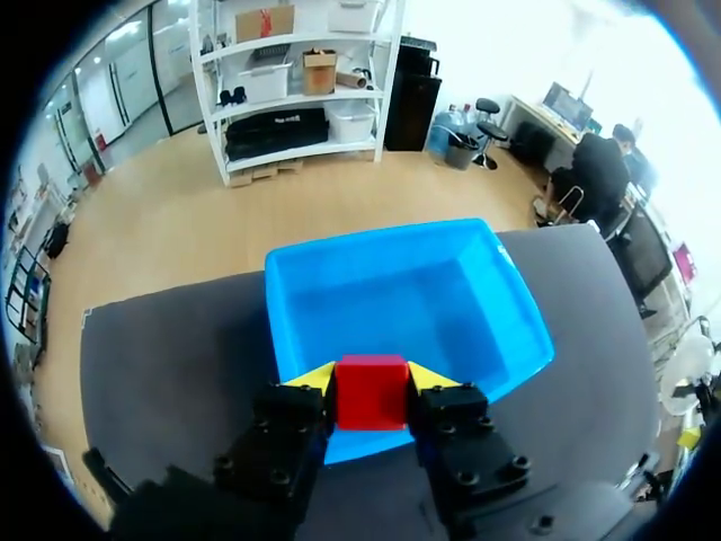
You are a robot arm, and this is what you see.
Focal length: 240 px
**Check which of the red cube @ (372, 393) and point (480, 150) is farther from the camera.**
point (480, 150)

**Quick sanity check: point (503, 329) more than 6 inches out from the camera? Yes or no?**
Yes

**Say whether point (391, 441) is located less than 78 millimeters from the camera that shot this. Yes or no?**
No

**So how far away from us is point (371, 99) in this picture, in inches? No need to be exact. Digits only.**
54

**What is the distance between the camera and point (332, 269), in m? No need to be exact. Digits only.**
0.22

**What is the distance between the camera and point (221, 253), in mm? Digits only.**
1095

